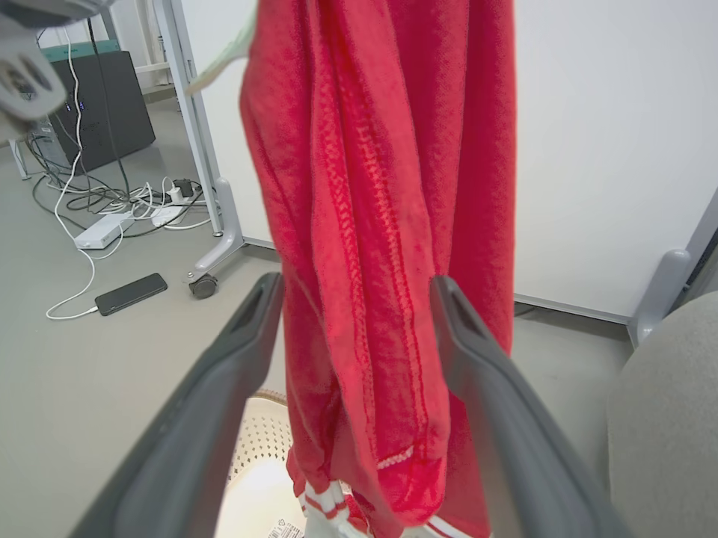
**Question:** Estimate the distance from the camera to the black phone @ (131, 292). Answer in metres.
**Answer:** 0.90 m

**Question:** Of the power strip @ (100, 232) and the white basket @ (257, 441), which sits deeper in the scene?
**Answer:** the power strip

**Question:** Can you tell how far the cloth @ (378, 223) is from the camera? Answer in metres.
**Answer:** 0.11 m

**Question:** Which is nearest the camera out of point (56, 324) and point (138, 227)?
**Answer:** point (56, 324)

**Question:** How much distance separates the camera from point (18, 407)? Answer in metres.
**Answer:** 0.64 m

